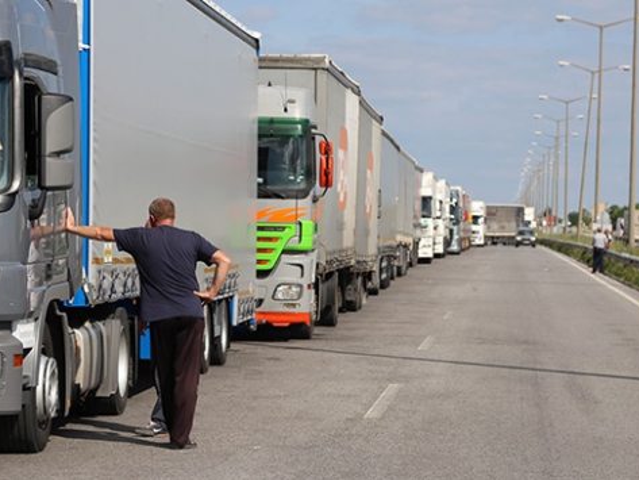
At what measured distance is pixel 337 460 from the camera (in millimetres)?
9842

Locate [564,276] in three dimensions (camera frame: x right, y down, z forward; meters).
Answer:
(7.58, 1.13, 45.76)

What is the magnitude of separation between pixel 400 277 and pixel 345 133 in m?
19.4

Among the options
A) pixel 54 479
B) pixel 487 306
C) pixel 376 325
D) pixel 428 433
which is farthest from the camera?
pixel 487 306

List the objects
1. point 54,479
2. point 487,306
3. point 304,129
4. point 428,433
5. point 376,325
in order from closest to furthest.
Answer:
point 54,479 < point 428,433 < point 304,129 < point 376,325 < point 487,306

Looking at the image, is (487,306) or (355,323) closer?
(355,323)

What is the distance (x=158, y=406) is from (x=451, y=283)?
2927cm

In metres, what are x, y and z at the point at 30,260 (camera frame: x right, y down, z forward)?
(-1.80, 0.13, 9.12)

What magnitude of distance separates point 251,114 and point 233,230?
73.6 inches

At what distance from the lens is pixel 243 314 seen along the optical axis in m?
17.3

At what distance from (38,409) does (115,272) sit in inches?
76.4

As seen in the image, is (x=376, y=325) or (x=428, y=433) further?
(x=376, y=325)

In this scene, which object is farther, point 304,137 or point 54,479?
point 304,137

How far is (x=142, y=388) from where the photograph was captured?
14.3 meters

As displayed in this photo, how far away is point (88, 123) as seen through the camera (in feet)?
34.6

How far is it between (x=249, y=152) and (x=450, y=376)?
3.79 m

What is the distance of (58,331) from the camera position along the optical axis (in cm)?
1016

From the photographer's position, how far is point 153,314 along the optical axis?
402 inches

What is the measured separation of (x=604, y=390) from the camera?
47.8 ft

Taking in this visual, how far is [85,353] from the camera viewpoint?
10844 millimetres

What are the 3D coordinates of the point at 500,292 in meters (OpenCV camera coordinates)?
(4.21, 1.22, 34.27)

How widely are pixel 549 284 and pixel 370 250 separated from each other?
11.8 meters

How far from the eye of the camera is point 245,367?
645 inches
